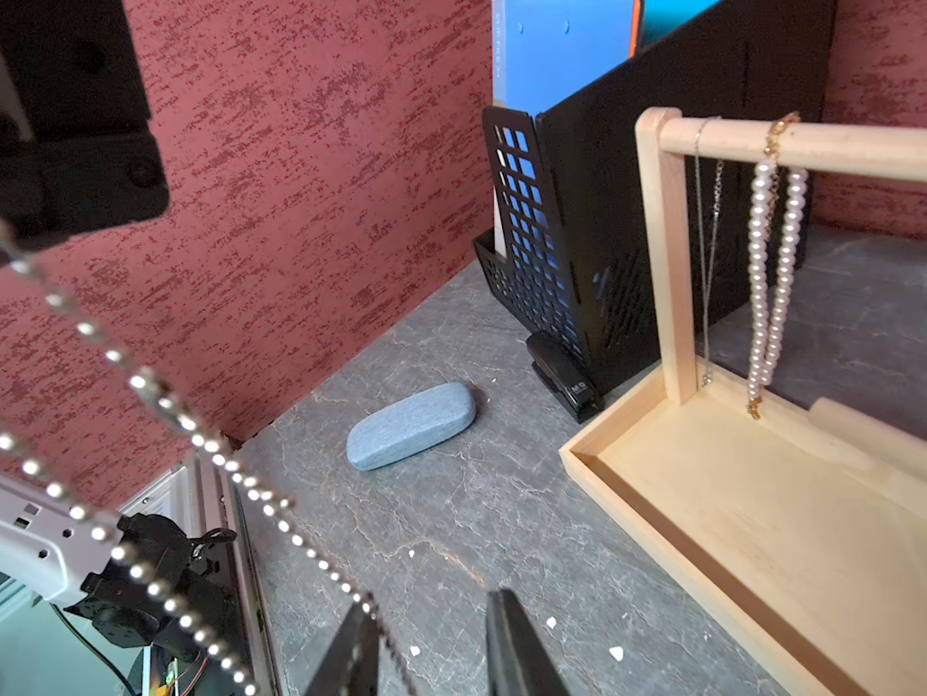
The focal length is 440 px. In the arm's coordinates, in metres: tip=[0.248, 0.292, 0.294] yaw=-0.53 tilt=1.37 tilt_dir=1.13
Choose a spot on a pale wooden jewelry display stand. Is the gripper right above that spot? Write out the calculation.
Pale wooden jewelry display stand: at (766, 527)
Spot straight below the gripper: below the picture
Gap right in the picture ≈ 0.148 m
Gap up in the picture ≈ 0.143 m
Picture right, in the arm's axes = (cos(yaw), sin(yaw)) = (cos(-0.53), sin(-0.53)) = (0.863, -0.506)
Picture up, in the arm's axes = (-sin(yaw), cos(yaw)) = (0.506, 0.863)
Move = gap right × picture right + gap up × picture up = 0.148 × (0.863, -0.506) + 0.143 × (0.506, 0.863) = (0.200, 0.049) m
Goal = tip + move = (0.248, 0.292) + (0.200, 0.049) = (0.448, 0.341) m
Length of the move = √(0.200² + 0.049²) = 0.206 m
Lined up (within 0.02 m)? 0.206 ≥ 0.02, so no
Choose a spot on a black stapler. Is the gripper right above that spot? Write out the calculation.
Black stapler: at (562, 382)
Spot straight below the gripper: below the picture
Gap right in the picture ≈ 0.041 m
Gap up in the picture ≈ 0.296 m
Picture right, in the arm's axes = (cos(yaw), sin(yaw)) = (cos(-0.53), sin(-0.53)) = (0.863, -0.506)
Picture up, in the arm's axes = (-sin(yaw), cos(yaw)) = (0.506, 0.863)
Move = gap right × picture right + gap up × picture up = 0.041 × (0.863, -0.506) + 0.296 × (0.506, 0.863) = (0.185, 0.235) m
Goal = tip + move = (0.248, 0.292) + (0.185, 0.235) = (0.433, 0.527) m
Length of the move = √(0.185² + 0.235²) = 0.299 m
Lined up (within 0.02 m)? 0.299 ≥ 0.02, so no
